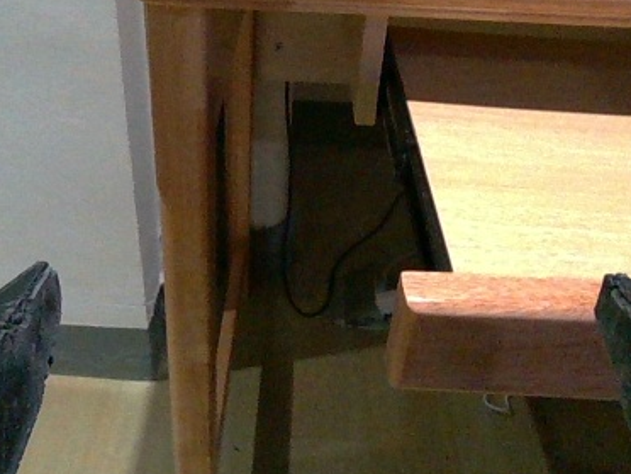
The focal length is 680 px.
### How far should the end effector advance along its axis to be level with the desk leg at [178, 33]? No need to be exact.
12 inches

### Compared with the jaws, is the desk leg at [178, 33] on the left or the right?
left

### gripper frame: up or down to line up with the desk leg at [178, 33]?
down

